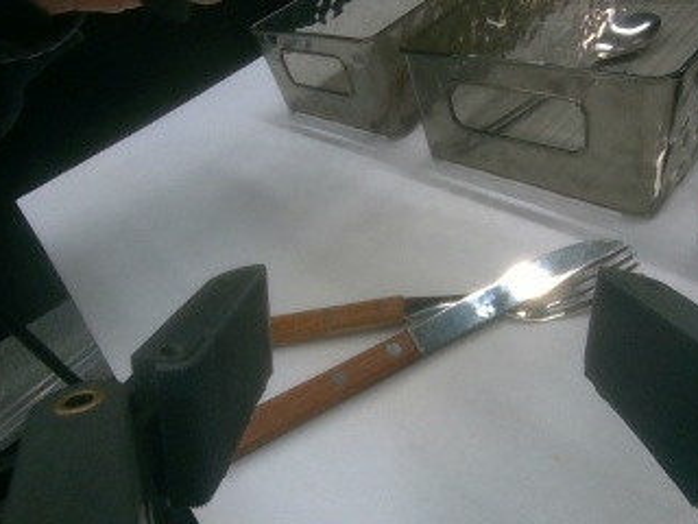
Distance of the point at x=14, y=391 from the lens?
1.309 metres
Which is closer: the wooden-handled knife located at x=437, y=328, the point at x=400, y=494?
The point at x=400, y=494
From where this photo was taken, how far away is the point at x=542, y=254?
0.234 metres
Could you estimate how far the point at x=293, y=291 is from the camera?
0.276 metres
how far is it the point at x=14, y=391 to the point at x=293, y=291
1.374 metres
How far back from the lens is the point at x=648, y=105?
0.186 metres
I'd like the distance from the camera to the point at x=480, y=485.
0.170 metres
